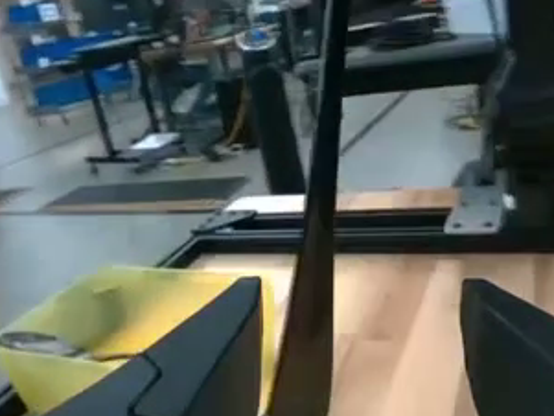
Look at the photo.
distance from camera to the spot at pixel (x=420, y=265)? 56.2 cm.
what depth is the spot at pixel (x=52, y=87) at 548.6 cm.
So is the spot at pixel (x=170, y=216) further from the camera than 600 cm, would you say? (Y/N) N.
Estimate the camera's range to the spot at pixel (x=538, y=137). 50.1 cm.
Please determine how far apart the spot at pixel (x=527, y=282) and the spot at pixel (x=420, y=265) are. 10.1 cm.
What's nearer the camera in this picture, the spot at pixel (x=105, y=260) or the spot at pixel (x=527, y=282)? The spot at pixel (x=527, y=282).
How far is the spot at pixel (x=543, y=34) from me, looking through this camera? 47.2 cm.
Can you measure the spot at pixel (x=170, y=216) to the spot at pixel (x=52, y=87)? 265.3 cm.
